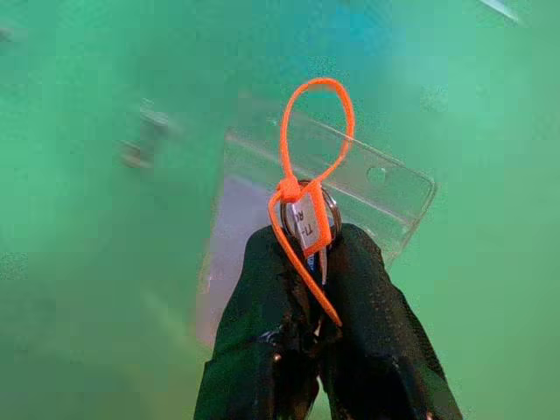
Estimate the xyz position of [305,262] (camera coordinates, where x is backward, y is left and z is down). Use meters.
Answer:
(-0.078, -0.006, 0.012)

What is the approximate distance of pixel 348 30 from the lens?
0.485ft

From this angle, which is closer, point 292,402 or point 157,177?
point 292,402

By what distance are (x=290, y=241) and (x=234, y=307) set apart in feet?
0.066

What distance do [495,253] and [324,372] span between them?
13.1cm

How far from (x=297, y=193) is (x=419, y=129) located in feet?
0.305

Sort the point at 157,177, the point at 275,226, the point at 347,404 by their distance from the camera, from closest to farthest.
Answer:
the point at 347,404, the point at 275,226, the point at 157,177

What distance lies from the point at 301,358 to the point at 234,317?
0.015 m

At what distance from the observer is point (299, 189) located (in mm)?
86

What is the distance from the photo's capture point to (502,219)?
0.162 meters

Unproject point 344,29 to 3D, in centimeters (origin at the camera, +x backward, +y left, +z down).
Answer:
(-14.8, -2.7, -7.4)

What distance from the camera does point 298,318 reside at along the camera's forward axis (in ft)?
0.216

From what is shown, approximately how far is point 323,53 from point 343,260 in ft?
0.338

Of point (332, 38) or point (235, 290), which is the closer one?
point (235, 290)

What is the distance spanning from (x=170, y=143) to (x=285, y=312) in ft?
0.326

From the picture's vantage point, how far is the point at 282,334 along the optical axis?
0.199 ft

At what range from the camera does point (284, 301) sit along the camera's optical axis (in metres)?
0.066

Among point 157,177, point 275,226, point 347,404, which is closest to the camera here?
point 347,404

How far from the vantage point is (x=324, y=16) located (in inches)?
5.76

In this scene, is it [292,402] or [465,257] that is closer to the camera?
[292,402]

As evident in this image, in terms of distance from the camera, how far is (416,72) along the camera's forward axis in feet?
0.501

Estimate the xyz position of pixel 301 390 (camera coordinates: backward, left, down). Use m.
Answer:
(-0.066, -0.004, 0.035)

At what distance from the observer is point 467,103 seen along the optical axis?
0.514 feet
